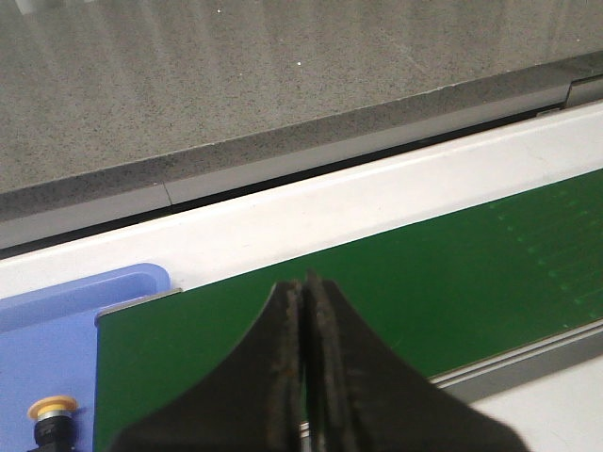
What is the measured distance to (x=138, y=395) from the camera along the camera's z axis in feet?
1.179

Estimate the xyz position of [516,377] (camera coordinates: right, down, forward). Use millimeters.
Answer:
(177, 142, 384)

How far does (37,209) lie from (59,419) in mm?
259

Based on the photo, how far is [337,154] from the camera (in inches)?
24.71

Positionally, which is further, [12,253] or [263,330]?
[12,253]

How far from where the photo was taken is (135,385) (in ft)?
1.198

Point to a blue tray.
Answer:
[57,330]

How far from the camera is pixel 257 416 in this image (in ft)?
0.199

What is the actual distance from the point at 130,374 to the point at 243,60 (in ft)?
1.581

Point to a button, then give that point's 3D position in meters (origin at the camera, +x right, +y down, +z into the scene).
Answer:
(52,411), at (-0.208, 0.171, 0.387)

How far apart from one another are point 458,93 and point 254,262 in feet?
1.140

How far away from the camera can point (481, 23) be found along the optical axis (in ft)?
2.325

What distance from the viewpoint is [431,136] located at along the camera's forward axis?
2.157ft

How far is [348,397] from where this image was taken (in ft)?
0.219

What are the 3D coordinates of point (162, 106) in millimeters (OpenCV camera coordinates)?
(-187, -131, 619)

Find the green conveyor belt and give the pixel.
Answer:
[377, 283]

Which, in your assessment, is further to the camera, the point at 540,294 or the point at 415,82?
the point at 415,82

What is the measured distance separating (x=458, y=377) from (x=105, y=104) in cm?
54.9

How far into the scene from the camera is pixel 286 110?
0.589 metres

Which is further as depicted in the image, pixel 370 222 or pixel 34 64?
pixel 34 64
